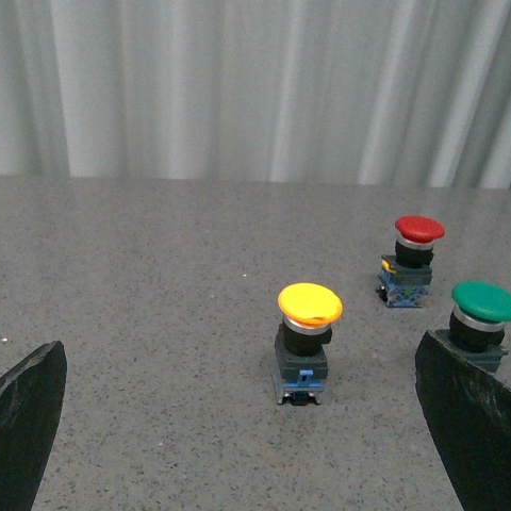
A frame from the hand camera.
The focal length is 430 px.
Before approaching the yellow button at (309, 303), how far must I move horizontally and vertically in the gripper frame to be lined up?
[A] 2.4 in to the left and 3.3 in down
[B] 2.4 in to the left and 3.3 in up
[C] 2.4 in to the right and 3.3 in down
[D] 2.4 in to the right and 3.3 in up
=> [C]
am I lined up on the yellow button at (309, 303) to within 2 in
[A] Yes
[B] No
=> [B]
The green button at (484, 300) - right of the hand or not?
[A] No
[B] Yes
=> [B]
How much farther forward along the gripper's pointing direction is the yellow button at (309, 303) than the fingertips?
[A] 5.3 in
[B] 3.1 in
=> [A]
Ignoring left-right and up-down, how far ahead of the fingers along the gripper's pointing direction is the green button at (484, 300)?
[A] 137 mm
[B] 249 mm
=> [A]
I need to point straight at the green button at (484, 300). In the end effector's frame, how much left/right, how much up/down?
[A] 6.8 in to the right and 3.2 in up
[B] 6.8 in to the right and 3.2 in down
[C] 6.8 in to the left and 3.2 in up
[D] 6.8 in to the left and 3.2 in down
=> [B]
